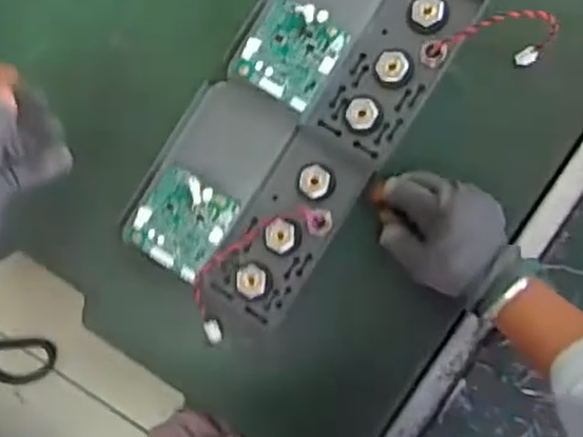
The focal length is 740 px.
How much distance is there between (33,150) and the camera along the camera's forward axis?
1.451ft

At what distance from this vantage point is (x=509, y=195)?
0.60m

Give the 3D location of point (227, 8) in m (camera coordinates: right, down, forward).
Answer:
(-0.054, -0.171, 0.595)

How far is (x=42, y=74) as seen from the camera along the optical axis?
0.59 m

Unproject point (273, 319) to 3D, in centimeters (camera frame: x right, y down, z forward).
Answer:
(-1.6, 7.9, 58.4)

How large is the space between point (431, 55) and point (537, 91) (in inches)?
3.81

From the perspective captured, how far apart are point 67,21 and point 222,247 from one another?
0.22 meters

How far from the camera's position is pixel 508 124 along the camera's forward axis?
0.60 m

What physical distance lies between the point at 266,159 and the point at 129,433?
30.3 cm

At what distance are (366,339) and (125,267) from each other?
8.20 inches

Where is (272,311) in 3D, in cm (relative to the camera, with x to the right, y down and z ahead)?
(-1.7, 7.3, 58.4)

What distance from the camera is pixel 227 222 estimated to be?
575mm

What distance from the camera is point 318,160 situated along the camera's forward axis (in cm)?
58.3

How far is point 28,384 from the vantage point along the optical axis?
700 millimetres

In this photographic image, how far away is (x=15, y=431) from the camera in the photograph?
27.66 inches

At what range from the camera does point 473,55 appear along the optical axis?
0.59m

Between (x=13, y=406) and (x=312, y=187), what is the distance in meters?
0.37

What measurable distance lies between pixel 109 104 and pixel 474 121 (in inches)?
11.79
